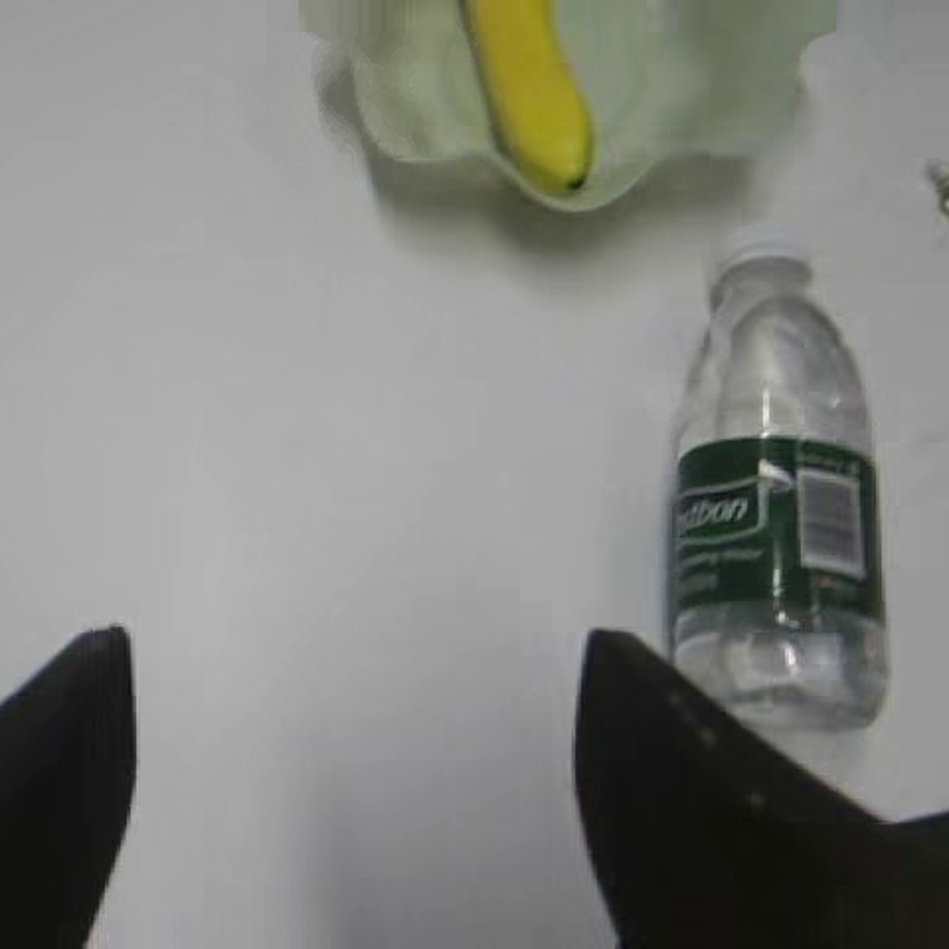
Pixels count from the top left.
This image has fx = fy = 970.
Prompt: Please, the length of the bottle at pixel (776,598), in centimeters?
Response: close to 17.4 cm

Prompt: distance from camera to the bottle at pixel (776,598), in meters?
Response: It's 0.284 m away.

